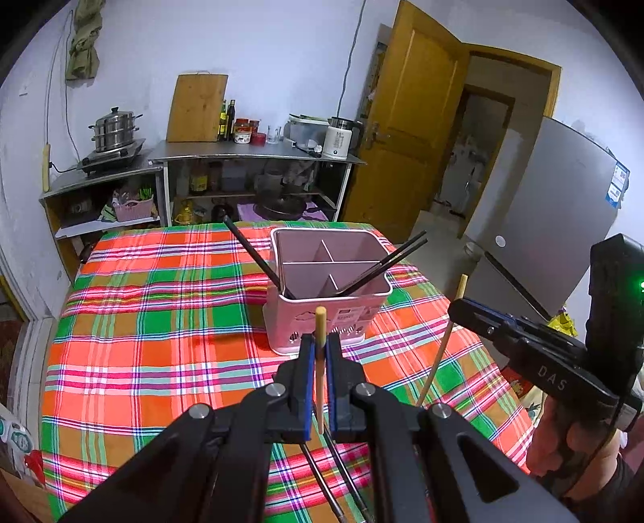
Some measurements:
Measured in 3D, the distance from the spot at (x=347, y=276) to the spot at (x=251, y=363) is 17cm.
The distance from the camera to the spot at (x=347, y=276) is 32cm.
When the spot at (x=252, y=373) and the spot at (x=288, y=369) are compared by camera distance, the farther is the spot at (x=252, y=373).
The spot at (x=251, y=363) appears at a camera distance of 30cm.
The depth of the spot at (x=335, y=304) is 28cm.
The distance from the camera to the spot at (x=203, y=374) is 27cm.
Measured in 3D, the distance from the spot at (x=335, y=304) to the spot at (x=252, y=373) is 14cm.
